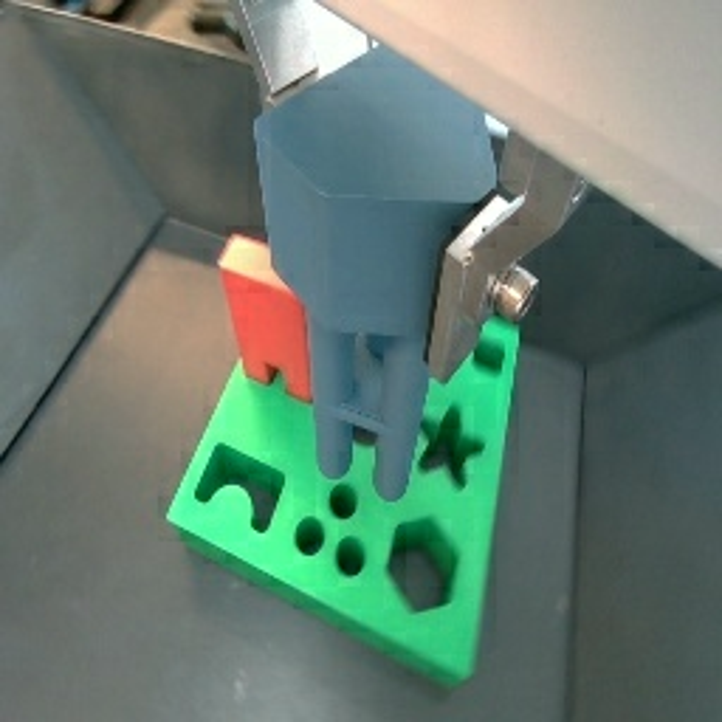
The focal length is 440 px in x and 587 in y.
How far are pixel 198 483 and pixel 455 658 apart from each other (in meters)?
0.207

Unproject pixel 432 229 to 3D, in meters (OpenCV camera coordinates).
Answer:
(0.023, -0.028, 0.125)

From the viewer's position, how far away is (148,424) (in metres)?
0.411

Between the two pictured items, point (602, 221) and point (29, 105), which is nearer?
point (602, 221)

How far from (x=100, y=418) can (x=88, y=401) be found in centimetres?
2.1

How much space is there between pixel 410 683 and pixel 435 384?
17.5 centimetres

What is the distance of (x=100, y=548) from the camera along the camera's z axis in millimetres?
362

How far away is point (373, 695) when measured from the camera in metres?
0.322

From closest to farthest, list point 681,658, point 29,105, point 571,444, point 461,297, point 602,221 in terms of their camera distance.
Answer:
point 461,297 → point 681,658 → point 602,221 → point 571,444 → point 29,105

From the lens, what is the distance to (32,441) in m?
0.401

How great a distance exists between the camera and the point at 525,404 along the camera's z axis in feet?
1.413

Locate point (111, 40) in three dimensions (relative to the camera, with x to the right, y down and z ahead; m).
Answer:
(-0.244, -0.243, 0.441)

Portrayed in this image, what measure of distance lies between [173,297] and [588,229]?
1.346 ft

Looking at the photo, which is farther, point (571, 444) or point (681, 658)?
point (571, 444)

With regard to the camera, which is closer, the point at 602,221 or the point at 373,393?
the point at 373,393

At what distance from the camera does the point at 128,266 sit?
1.617ft

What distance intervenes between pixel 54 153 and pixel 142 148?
0.085 meters

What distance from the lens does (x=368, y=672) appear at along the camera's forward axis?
1.076 feet

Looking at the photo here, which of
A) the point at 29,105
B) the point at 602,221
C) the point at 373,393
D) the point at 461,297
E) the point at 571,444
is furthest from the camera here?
the point at 29,105

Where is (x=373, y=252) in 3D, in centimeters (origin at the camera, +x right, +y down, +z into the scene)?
(0.6, -2.4, 13.2)

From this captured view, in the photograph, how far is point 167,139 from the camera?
0.477 meters

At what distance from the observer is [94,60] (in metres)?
0.459

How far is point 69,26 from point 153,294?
0.219 metres
